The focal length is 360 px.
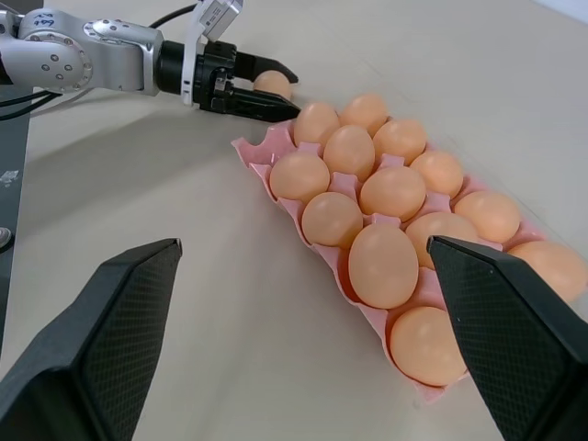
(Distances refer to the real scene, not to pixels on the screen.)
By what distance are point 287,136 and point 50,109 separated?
10.55 inches

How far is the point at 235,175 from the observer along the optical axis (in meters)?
0.319

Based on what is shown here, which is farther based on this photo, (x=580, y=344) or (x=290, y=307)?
(x=290, y=307)

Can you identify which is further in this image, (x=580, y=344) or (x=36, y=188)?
(x=36, y=188)

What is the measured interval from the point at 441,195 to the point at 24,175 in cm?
35.1

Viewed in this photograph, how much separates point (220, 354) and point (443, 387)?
0.403 feet

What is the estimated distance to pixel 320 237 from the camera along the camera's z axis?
0.748ft

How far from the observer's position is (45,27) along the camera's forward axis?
11.11 inches

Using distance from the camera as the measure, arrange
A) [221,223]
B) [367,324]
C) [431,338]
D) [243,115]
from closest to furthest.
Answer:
[431,338] → [367,324] → [221,223] → [243,115]

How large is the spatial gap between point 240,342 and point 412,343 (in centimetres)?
10.0

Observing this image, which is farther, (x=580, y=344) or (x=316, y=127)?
(x=316, y=127)

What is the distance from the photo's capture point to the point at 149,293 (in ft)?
0.258

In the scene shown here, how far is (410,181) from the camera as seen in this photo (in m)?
0.246

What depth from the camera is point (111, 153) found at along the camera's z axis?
1.117 ft

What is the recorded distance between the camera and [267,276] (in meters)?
0.252

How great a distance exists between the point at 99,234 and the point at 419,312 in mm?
234

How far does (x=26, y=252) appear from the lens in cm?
26.8

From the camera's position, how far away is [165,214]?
28.9 centimetres

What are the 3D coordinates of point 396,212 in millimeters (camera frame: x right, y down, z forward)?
(72, -5, 243)

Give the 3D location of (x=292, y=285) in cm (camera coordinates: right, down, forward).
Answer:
(0.3, 4.4, 24.7)

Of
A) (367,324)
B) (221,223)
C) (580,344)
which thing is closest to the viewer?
(580,344)

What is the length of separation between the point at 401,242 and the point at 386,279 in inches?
0.97

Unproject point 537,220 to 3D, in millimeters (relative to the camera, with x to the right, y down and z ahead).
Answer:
(199, 1, 286)
